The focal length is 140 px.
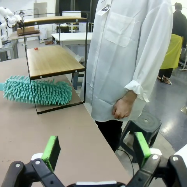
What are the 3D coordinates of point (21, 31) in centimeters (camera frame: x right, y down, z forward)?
(-128.4, -112.9, 212.8)

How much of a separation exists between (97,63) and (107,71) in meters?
0.067

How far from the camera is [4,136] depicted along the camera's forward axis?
404 mm

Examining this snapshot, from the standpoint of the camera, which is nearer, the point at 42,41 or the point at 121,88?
the point at 121,88

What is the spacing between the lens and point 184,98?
227.0cm

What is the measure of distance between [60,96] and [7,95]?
8.65 inches

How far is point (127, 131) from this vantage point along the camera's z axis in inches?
50.05

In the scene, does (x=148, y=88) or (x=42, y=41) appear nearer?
(x=148, y=88)

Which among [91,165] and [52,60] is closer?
[91,165]

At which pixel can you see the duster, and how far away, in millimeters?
[38, 90], 530 millimeters

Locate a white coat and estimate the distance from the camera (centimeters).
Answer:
(129, 50), 55.2 centimeters

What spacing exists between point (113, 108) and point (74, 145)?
0.332 meters

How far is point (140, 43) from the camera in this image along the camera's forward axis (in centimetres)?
51.3

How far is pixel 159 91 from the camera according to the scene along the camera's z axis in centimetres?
243.8

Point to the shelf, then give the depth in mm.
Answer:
(50, 60), 572 mm

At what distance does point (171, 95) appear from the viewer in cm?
233.2

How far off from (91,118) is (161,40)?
39.4cm

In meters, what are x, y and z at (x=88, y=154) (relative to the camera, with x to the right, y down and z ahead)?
(-0.015, 0.180, 0.391)

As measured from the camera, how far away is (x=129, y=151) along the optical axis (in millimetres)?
1270

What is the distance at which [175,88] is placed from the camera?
2570mm
